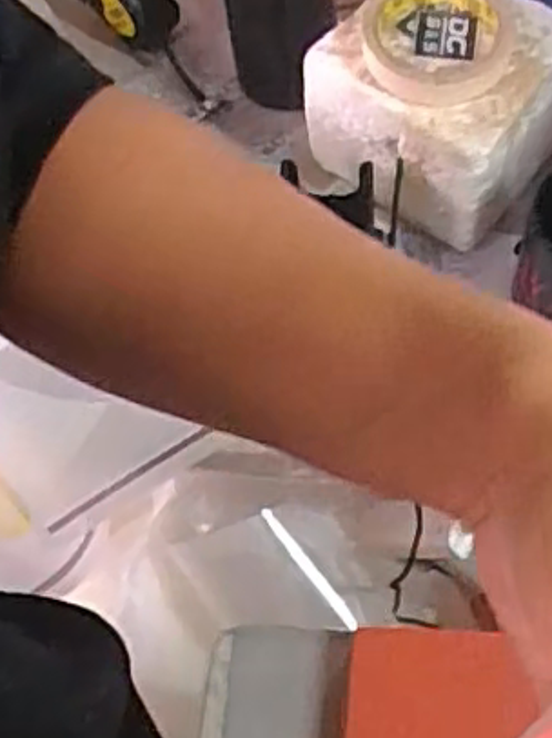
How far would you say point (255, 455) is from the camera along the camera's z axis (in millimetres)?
646

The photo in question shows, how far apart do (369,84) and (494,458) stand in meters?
0.445

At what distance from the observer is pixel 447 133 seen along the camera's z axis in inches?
23.86

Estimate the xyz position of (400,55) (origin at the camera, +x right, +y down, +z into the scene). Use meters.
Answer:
(0.080, -0.201, 0.636)

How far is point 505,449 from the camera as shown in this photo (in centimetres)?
24.0

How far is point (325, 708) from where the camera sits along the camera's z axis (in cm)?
45.3

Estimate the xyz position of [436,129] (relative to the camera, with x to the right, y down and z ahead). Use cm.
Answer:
(9.9, -14.7, 61.2)

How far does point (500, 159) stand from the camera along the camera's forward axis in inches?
24.37

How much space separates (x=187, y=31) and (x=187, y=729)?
1.770 feet

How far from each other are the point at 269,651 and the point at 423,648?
0.234 ft

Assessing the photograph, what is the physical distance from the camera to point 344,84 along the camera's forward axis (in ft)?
2.094

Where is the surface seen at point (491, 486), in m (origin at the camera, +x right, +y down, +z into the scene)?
(0.053, 0.029, 0.248)

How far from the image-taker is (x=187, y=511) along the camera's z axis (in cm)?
78.9

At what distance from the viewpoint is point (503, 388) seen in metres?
0.242

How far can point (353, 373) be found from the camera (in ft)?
0.879

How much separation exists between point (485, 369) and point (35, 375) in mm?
399
